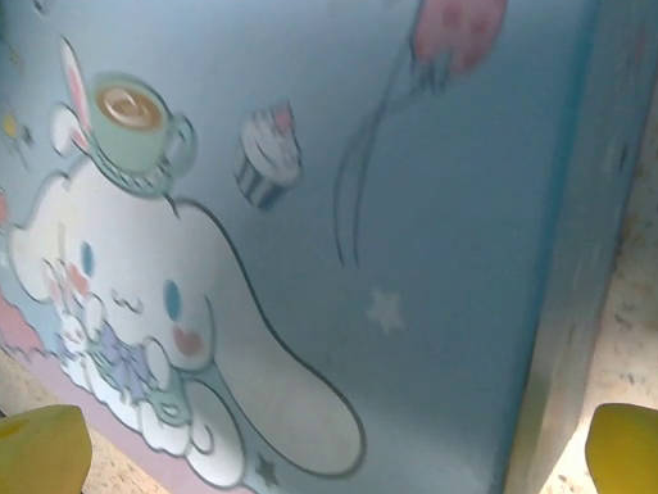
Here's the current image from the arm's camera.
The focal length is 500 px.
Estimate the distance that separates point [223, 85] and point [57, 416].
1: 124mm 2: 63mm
2
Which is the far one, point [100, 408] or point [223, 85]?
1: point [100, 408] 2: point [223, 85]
1
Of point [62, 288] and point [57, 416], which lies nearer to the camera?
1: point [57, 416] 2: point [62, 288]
1
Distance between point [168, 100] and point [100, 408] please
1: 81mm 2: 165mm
1
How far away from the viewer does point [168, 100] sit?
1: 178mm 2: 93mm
2
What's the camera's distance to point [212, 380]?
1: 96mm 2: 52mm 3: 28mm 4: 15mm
1
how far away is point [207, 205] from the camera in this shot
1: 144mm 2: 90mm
2
